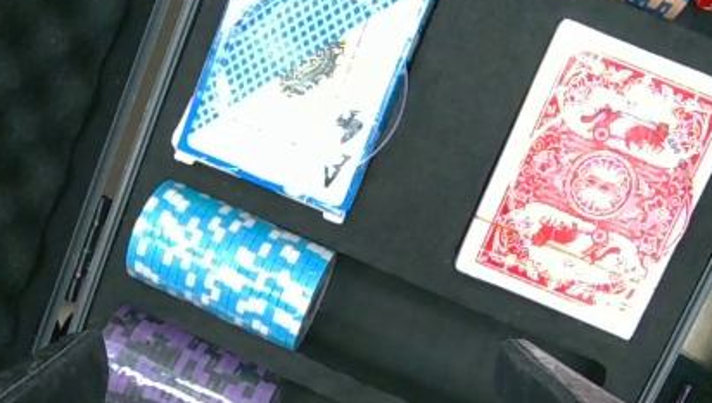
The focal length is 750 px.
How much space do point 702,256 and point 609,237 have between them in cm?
3.6

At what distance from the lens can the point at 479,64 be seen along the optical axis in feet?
0.847

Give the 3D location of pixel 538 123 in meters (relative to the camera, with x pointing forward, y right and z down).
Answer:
(0.252, 0.061, -0.026)

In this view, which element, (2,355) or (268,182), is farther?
(2,355)

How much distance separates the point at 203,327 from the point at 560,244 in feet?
0.433

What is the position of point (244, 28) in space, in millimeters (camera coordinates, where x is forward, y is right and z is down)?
(253, -38, -58)

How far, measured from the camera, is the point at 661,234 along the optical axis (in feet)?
0.817

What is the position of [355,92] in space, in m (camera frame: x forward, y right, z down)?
(0.250, -0.001, -0.036)

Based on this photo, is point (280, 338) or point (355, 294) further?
point (355, 294)

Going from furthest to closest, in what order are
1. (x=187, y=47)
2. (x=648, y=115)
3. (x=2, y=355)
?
(x=2, y=355), (x=187, y=47), (x=648, y=115)

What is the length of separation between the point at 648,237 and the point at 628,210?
0.012m

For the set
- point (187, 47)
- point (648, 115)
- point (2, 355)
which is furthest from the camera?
point (2, 355)

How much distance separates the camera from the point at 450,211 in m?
0.264

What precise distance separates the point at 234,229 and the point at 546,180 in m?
0.108

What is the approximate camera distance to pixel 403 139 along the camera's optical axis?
263 millimetres

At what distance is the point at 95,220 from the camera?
10.90 inches

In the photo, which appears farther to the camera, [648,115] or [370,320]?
[370,320]

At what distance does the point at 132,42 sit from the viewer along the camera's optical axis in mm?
274

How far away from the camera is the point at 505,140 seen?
0.852 feet

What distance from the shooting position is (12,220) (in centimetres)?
27.7

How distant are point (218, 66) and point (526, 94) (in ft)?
0.346

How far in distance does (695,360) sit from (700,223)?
0.173 feet

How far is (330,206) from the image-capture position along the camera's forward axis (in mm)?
257
